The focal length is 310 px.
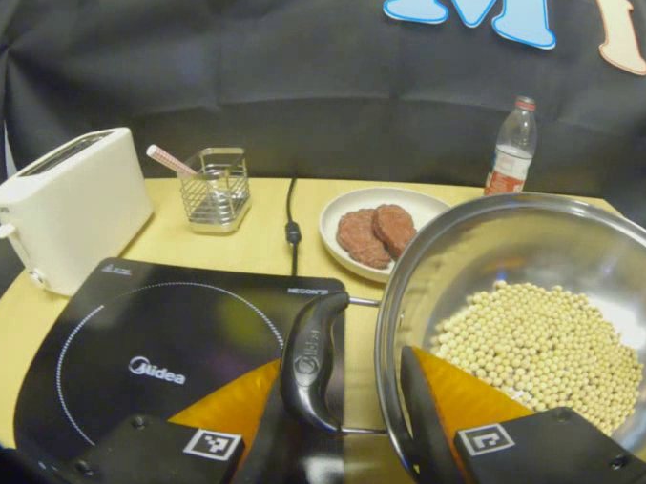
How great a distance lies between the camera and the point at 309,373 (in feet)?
0.377

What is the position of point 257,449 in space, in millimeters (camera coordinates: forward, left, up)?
(71, 21, -72)

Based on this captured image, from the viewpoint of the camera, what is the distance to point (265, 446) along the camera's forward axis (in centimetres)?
7.4

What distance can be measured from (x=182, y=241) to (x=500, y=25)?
68.2cm

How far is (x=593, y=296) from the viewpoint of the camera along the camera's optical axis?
203 mm

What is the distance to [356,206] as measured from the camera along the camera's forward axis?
1.500 ft

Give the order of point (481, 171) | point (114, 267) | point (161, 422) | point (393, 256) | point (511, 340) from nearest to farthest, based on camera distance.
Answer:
point (161, 422), point (511, 340), point (114, 267), point (393, 256), point (481, 171)

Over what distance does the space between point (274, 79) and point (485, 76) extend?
1.236ft

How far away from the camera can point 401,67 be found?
41.9cm

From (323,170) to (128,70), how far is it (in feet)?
1.508

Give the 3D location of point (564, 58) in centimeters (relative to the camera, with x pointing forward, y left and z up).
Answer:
(34.9, -47.4, 40.8)

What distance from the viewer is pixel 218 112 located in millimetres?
482

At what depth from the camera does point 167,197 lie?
52.1cm

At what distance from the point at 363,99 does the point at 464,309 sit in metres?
0.421

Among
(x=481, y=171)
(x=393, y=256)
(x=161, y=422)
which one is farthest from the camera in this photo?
(x=481, y=171)

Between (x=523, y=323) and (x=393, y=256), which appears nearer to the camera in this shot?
(x=523, y=323)

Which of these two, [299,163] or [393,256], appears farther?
[299,163]

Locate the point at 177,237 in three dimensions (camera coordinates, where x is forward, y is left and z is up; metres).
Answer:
(0.422, 0.218, 0.005)

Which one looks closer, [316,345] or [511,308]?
[316,345]

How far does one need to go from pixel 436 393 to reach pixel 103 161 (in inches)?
17.19

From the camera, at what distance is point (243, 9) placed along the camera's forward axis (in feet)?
1.140

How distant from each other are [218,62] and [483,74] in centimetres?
46.9

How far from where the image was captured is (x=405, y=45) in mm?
390
